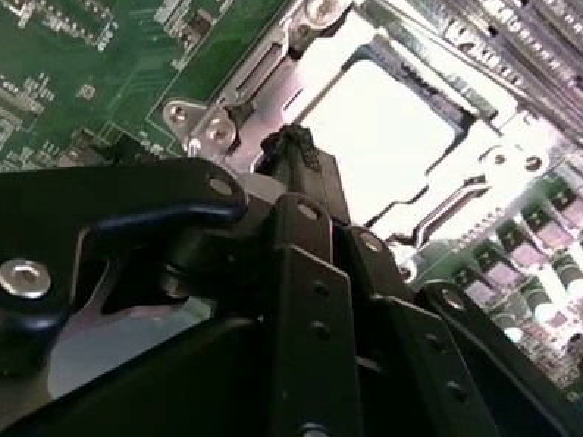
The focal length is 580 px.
How far away from the viewer does the motherboard @ (71, 2) sit?
1: 8 cm 2: 4 cm 3: 2 cm 4: 16 cm
4
What is the distance between the point at (582, 426) and the motherboard @ (71, 2), measured point to point?
1: 29 cm 2: 16 cm
2
Check whether the distance from the camera to the point at (582, 426) is below 5 cm.
1: Yes 2: No
2
Estimate the distance between the camera and the point at (55, 97).
1: 8 cm 2: 17 cm 3: 12 cm 4: 5 cm
2
Tell me the distance from the camera to the point at (501, 87).
1: 31 cm 2: 9 cm 3: 17 cm 4: 5 cm
3
Find the distance between the point at (197, 433) and the camera.
1: 7 cm 2: 5 cm
1
Along the viewing direction, how far away is the point at (216, 402)?
1: 2 cm 2: 7 cm 3: 4 cm
2
Is it the case that the point at (353, 37) is closer to the camera than the point at (566, 216)?
1: No 2: Yes
2
